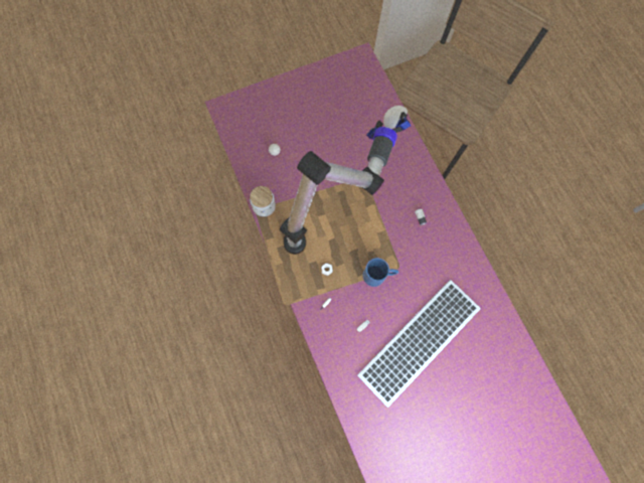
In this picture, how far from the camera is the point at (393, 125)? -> 143 cm
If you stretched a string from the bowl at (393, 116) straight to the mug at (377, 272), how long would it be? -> 50 cm
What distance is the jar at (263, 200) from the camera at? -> 150 cm
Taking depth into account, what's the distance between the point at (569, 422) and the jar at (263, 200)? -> 117 cm
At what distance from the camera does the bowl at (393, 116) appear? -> 142 cm
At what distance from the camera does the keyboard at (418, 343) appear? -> 146 cm
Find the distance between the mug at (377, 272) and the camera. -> 153 cm
